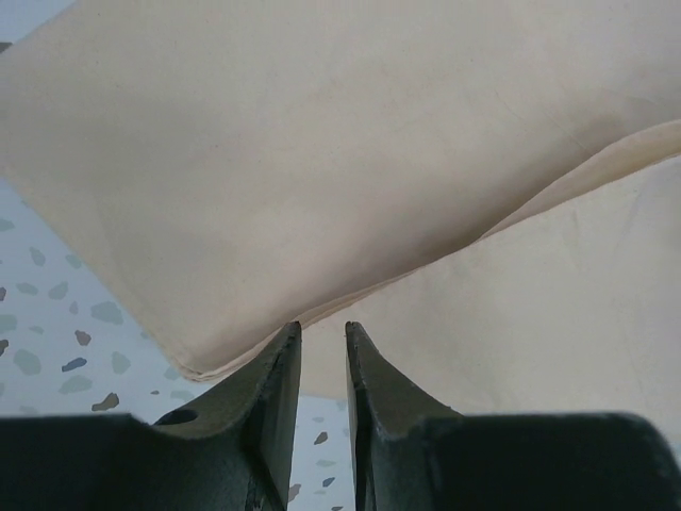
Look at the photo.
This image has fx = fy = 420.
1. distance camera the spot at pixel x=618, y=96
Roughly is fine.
about 11 inches
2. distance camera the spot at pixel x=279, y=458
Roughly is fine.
about 4 inches
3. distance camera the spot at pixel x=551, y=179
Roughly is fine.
about 11 inches
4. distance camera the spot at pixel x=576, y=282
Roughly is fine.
about 12 inches
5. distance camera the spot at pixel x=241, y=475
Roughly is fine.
about 3 inches
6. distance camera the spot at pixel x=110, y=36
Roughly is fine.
about 9 inches
